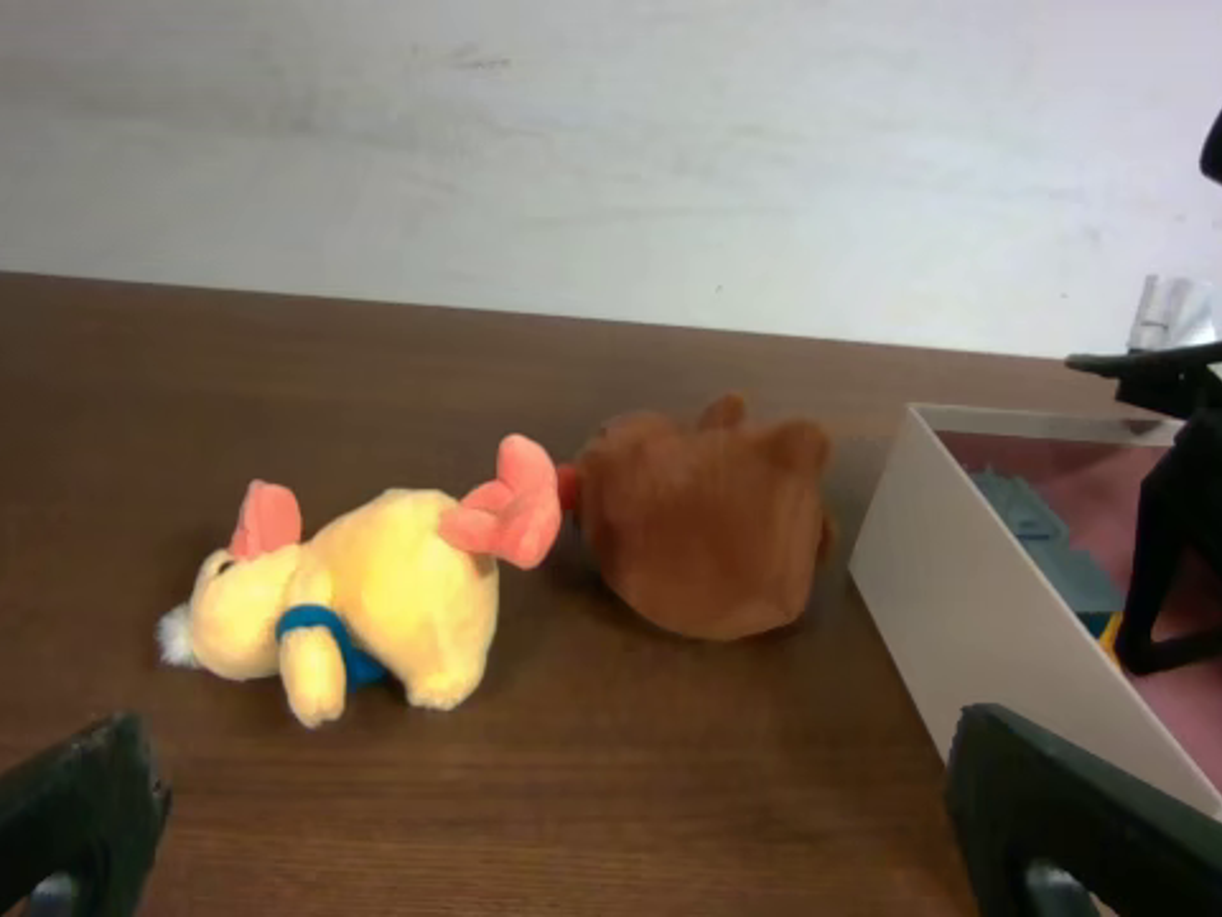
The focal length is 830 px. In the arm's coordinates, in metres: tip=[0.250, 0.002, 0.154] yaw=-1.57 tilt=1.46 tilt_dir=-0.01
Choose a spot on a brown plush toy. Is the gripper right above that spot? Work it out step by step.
Brown plush toy: at (693, 497)
Spot straight below the gripper: below the image
Gap right in the image ≈ 0.061 m
Gap up in the image ≈ 0.207 m
Image right, in the arm's axes = (cos(yaw), sin(yaw)) = (cos(-1.57), sin(-1.57)) = (0.001, -1.000)
Image up, in the arm's axes = (-sin(yaw), cos(yaw)) = (1.000, 0.001)
Move = gap right * image right + gap up * image up = 0.061 * (0.001, -1.000) + 0.207 * (1.000, 0.001) = (0.207, -0.061) m
New position = tip + move = (0.250, 0.002) + (0.207, -0.061) = (0.457, -0.059) m
Distance to move = sqrt(0.207^2 + (-0.061)^2) = 0.216 m
Lined up (within 0.02 m)? 0.216 >= 0.02, so no
